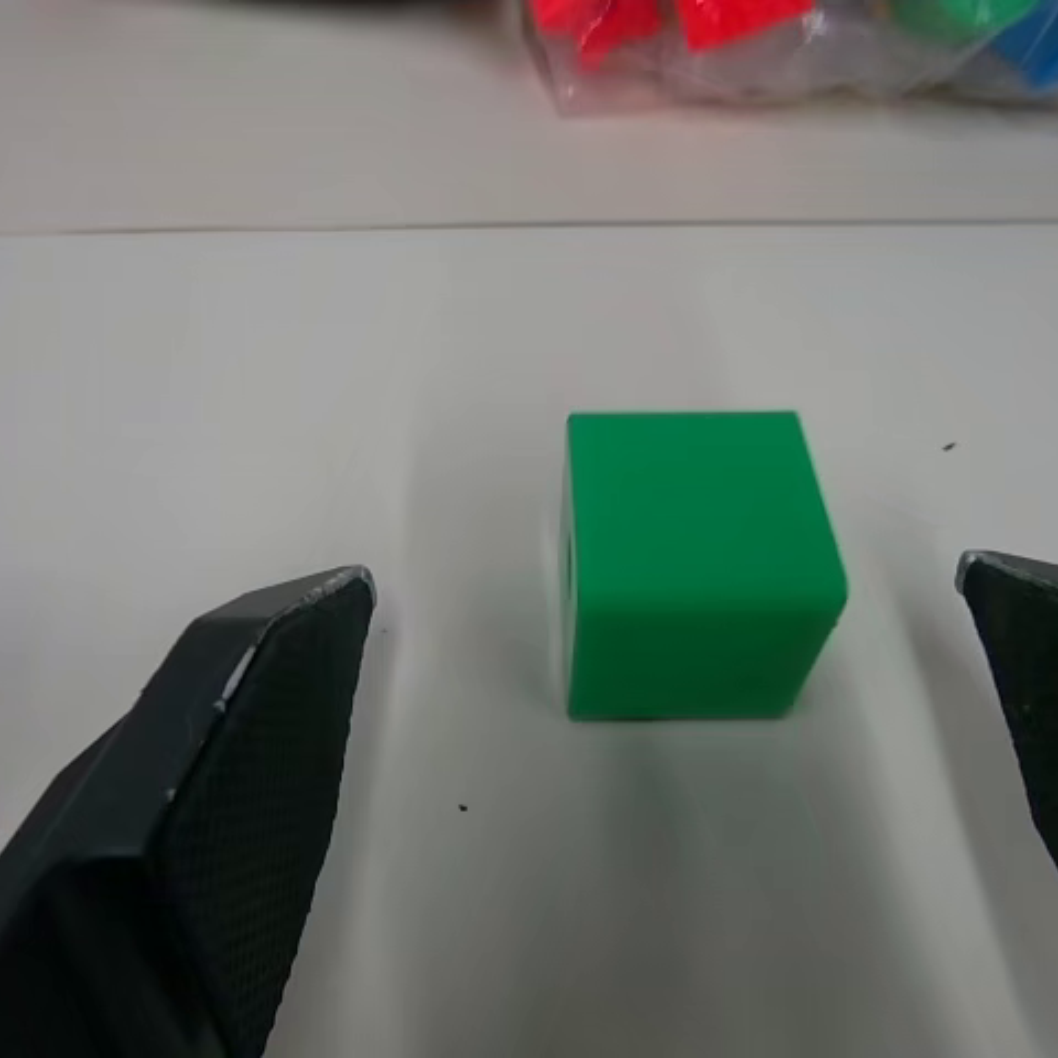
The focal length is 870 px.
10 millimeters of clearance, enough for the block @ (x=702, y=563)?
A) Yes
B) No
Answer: B
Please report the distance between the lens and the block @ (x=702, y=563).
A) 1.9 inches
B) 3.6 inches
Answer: B
